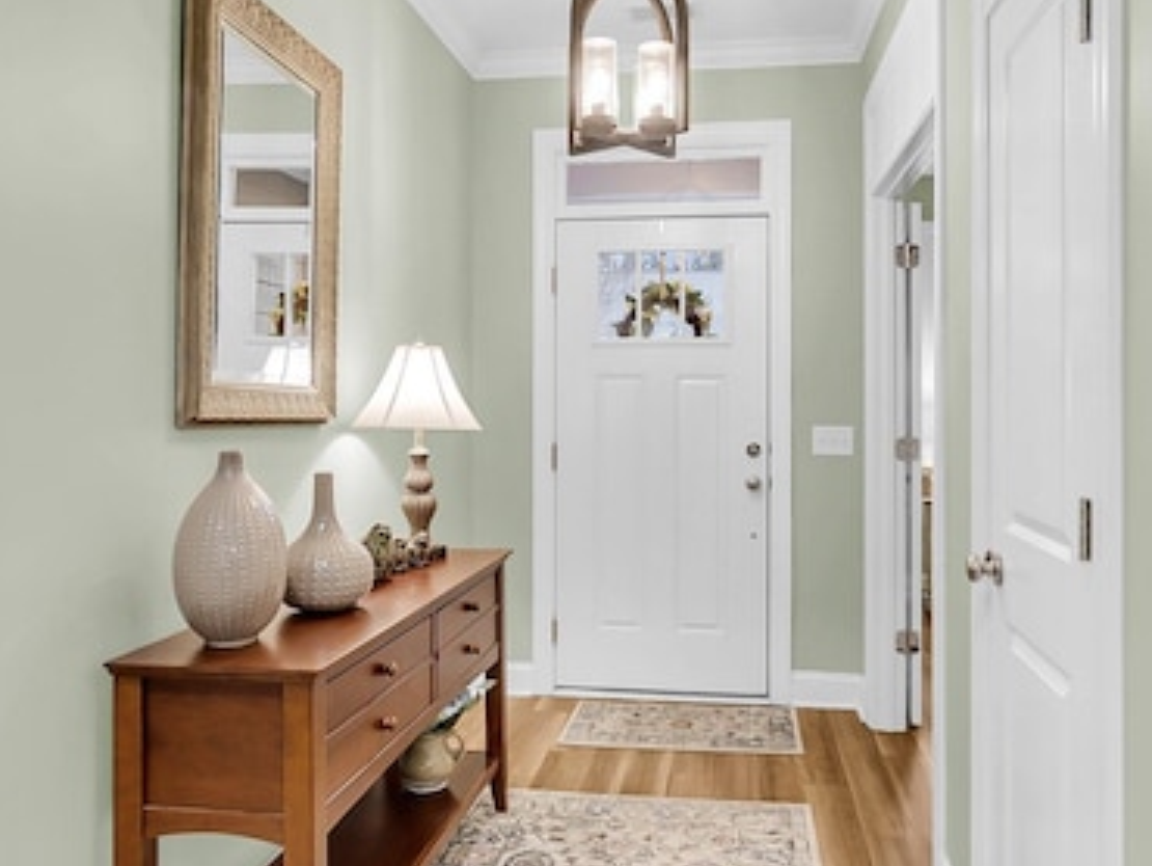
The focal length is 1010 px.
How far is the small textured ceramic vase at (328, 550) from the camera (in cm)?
212.5
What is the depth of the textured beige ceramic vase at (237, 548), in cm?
180.1
